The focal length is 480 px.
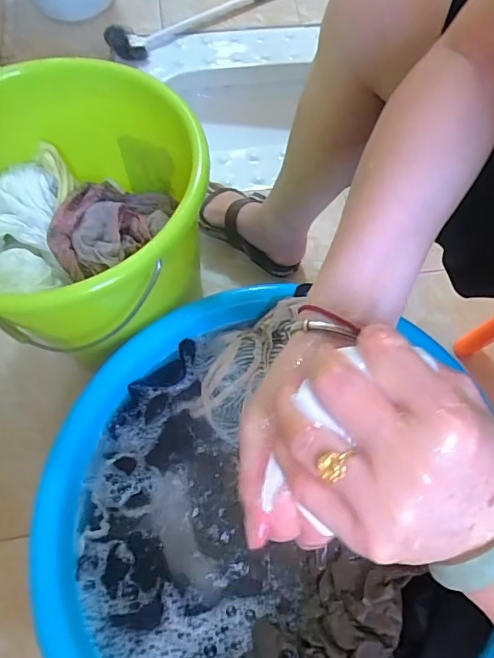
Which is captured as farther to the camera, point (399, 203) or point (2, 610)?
point (2, 610)

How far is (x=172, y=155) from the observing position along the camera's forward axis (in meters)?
0.621

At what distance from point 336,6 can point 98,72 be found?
0.307 m

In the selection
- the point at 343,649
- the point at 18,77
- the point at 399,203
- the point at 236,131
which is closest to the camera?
the point at 399,203

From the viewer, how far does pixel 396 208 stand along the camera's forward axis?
0.282 metres

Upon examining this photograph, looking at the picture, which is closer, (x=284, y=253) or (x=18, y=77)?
(x=18, y=77)

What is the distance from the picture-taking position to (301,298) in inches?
21.79

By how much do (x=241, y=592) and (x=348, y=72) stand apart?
51.2 cm

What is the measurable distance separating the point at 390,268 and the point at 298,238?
1.373 feet

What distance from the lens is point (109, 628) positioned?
1.631ft

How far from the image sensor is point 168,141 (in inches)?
23.83

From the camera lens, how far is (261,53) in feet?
3.255

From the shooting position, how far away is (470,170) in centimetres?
30.4

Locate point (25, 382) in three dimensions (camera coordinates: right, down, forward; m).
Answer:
(-0.314, 0.075, 0.734)

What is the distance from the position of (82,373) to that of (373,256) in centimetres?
55.3

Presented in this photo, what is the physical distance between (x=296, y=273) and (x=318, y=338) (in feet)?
1.677

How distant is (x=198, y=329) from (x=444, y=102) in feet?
1.279

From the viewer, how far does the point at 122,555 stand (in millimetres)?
516

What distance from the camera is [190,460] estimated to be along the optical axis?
550 mm

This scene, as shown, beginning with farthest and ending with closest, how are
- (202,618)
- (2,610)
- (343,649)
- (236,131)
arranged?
(236,131) > (2,610) > (202,618) > (343,649)

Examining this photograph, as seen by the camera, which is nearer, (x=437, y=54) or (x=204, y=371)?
(x=437, y=54)

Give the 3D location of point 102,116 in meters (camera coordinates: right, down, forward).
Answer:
(-0.181, -0.273, 0.622)

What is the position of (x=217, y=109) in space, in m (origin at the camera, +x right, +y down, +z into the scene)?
(-0.060, -0.482, 1.036)
